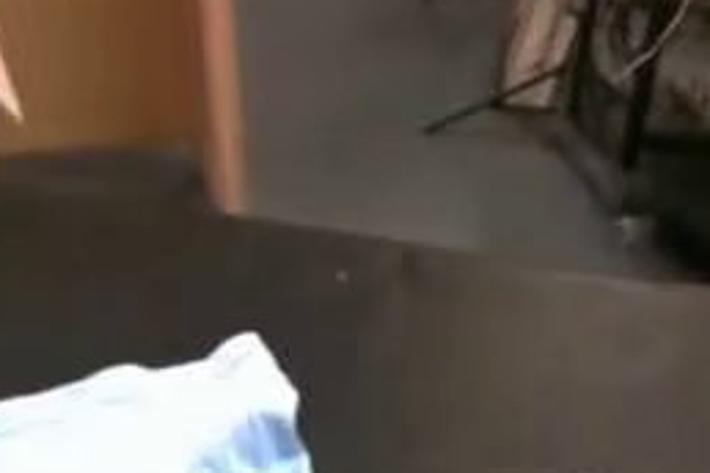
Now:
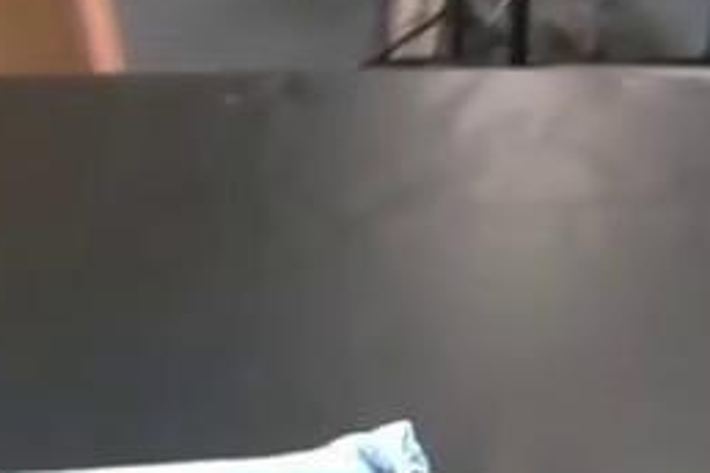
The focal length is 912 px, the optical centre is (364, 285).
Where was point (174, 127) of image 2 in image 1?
[278, 307]
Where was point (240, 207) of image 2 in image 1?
[335, 450]
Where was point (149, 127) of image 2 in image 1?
[252, 302]
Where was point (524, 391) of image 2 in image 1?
out of view
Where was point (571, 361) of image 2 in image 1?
out of view
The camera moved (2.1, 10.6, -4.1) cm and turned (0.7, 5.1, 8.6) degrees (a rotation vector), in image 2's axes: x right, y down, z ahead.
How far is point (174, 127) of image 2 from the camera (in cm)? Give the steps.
In image 1: (278, 307)
Lens distortion: small
With the camera's turn undone = (278, 307) rotated by (-0.7, -5.1, -8.6) degrees = (201, 337)
Disparity in y = 337 - 127 = 210 px
Pixels from centre = 337 - 285 = 52 px
Depth = (focal length * move down - pixels from centre * move ahead) / disparity = (912 * 10.6 - 52 * (-4.1)) / 210 = (9667.2 - (-213.2)) / 210 = 9880.4 / 210 = 47.0 cm
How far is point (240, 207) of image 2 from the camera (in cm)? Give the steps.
In image 1: (335, 450)
Lens distortion: small
With the camera's turn undone = (335, 450) rotated by (-0.7, -5.1, -8.6) degrees = (280, 471)
Disparity in y = 471 - 207 = 264 px
Pixels from centre = 471 - 285 = 186 px
Depth = (focal length * move down - pixels from centre * move ahead) / disparity = (912 * 10.6 - 186 * (-4.1)) / 264 = (9667.2 - (-762.6)) / 264 = 10429.8 / 264 = 39.5 cm
